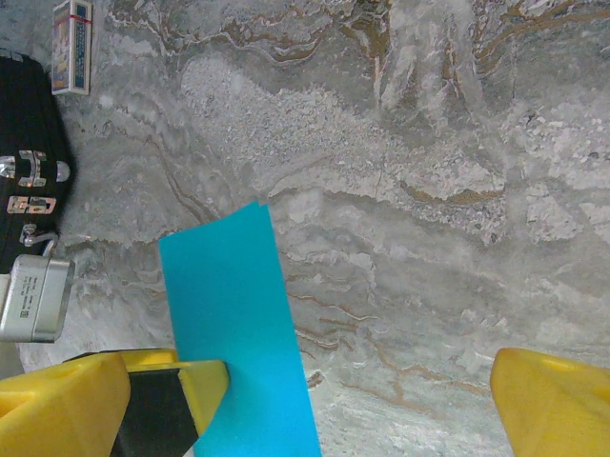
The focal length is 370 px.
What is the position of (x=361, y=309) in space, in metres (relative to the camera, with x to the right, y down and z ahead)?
(0.026, 0.037, 0.172)

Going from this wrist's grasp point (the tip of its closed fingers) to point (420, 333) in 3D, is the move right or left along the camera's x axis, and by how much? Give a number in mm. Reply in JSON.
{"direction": "right", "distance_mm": 46}

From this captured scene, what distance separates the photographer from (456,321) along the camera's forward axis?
144 millimetres

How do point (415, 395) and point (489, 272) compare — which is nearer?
point (489, 272)

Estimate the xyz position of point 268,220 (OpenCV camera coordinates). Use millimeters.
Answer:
(-22, -5, 211)

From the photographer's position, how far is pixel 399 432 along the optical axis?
6.32 inches

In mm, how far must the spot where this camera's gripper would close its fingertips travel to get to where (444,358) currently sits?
78

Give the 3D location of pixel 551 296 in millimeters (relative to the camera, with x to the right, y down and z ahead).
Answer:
(82, 23, 123)

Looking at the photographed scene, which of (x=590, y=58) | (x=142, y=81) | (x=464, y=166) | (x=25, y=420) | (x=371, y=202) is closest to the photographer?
(x=25, y=420)

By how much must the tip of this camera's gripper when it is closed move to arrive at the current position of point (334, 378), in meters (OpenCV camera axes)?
(0.013, 0.039, 0.090)

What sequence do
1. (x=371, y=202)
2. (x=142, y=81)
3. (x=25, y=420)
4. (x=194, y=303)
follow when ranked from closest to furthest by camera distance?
(x=25, y=420)
(x=371, y=202)
(x=194, y=303)
(x=142, y=81)

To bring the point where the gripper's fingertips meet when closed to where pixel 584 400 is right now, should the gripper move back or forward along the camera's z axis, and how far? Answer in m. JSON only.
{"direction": "back", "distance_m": 0.028}

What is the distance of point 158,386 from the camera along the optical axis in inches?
7.05

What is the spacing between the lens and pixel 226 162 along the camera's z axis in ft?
0.770

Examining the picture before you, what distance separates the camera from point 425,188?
5.92 inches

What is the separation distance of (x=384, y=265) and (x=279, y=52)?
12.8cm

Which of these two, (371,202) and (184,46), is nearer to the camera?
(371,202)

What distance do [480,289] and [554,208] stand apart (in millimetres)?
38

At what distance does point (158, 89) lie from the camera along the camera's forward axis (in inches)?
11.34

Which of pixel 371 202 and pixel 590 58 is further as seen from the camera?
pixel 371 202

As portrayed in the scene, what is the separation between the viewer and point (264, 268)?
214 mm

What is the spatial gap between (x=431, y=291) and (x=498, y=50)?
0.093 m

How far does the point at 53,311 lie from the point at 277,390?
0.123 m

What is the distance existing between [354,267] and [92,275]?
32.8 centimetres

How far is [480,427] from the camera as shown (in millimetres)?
139

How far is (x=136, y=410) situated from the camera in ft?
0.565

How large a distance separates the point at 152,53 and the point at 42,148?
0.621 feet
